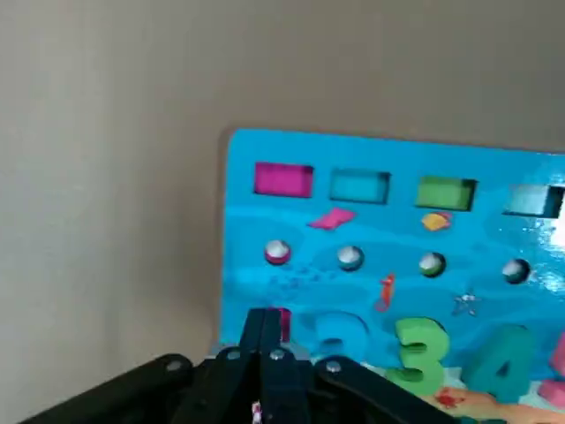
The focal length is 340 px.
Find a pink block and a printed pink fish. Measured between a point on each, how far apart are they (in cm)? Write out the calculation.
Pink block: at (275, 178), depth ≈ 14.9 cm
Printed pink fish: at (338, 216), depth ≈ 15.2 cm
Offset across the image ≈ 3.2 cm
Depth offset = 15.2 - 14.9 = 0.3 cm
Total distance = √(offset across the image² + depth offset²) = √(3.2² + 0.3²) = 3.2 cm
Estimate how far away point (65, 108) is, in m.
0.146
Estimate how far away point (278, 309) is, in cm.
14.9
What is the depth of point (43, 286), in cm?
16.4
